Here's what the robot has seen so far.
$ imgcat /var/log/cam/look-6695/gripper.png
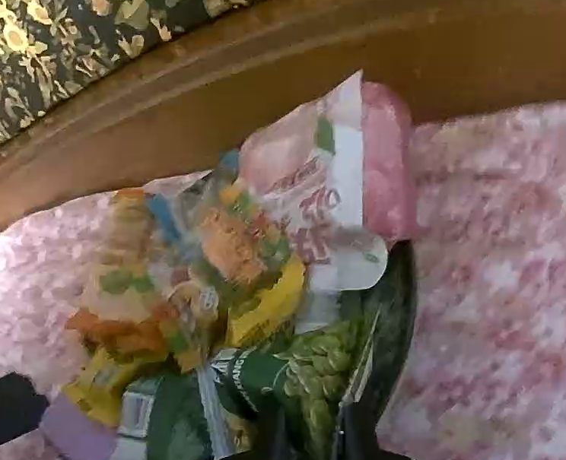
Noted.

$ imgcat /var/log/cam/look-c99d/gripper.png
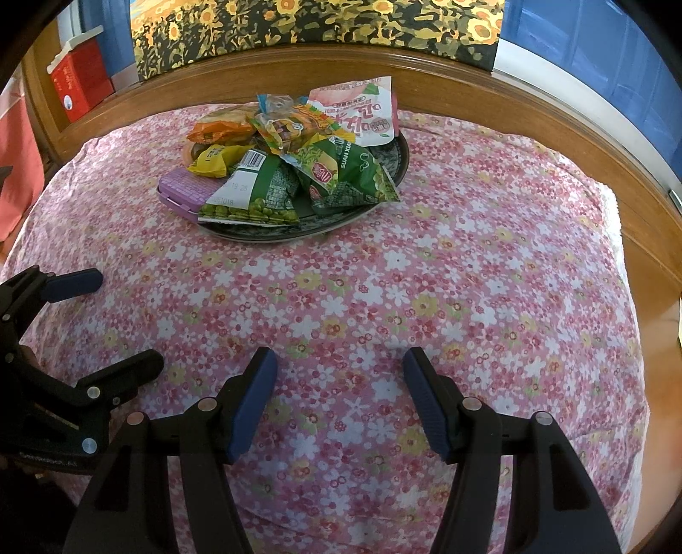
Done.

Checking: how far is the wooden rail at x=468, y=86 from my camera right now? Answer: 16.2 centimetres
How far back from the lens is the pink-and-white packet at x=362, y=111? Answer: 16.0 centimetres
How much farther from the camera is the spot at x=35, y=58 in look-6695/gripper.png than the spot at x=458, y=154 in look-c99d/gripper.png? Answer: 10.4 centimetres
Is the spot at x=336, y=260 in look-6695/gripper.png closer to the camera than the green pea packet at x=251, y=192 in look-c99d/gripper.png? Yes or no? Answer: No
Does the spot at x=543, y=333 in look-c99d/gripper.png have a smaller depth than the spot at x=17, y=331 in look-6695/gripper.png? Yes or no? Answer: Yes
